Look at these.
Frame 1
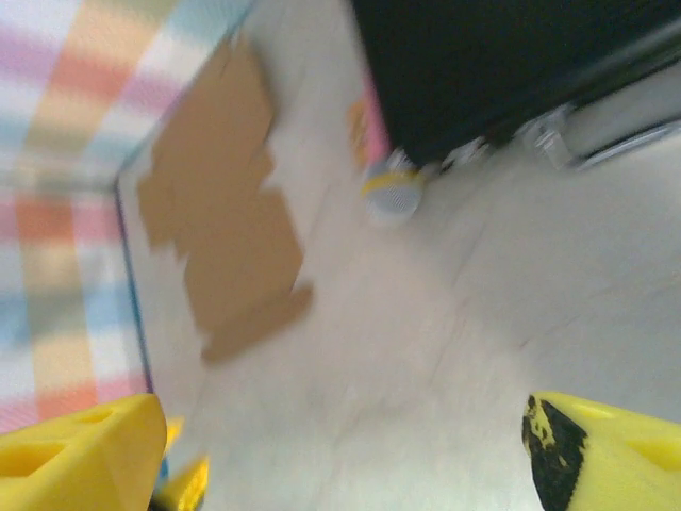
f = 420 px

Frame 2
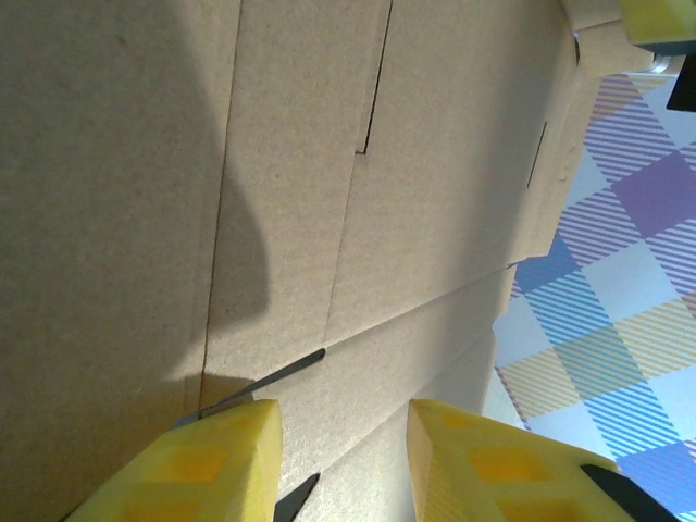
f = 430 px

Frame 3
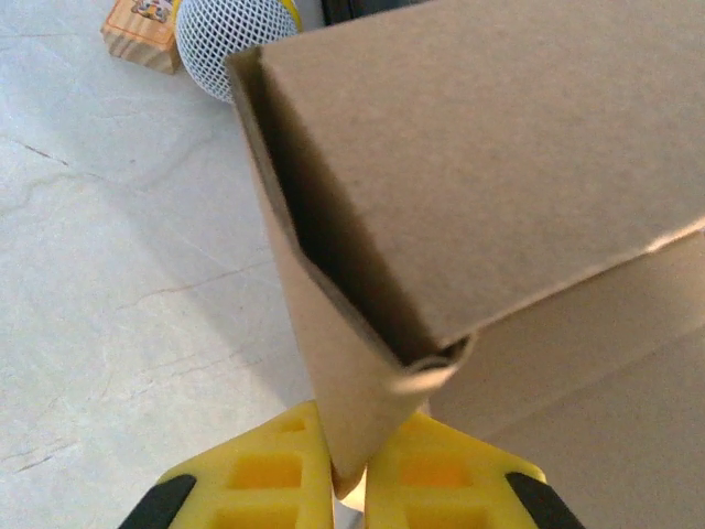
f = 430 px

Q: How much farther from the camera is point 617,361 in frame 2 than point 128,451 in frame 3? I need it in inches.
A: 18.0in
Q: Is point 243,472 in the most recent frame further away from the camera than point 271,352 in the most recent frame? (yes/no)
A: No
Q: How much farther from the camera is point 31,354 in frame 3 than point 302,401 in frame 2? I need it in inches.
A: 1.4in
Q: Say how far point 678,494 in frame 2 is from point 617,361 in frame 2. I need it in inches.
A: Approx. 7.3in
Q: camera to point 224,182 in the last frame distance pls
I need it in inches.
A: Approx. 7.2in
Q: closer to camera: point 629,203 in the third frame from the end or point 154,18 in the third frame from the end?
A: Point 629,203 in the third frame from the end
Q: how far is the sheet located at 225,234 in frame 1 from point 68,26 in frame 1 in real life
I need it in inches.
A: Approx. 12.1in
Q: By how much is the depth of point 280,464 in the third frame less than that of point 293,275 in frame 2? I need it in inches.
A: 0.9in
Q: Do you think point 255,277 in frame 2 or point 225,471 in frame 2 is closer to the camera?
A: Point 225,471 in frame 2
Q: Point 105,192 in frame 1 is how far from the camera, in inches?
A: Approx. 33.6in
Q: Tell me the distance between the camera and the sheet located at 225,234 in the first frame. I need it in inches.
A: Approx. 22.8in
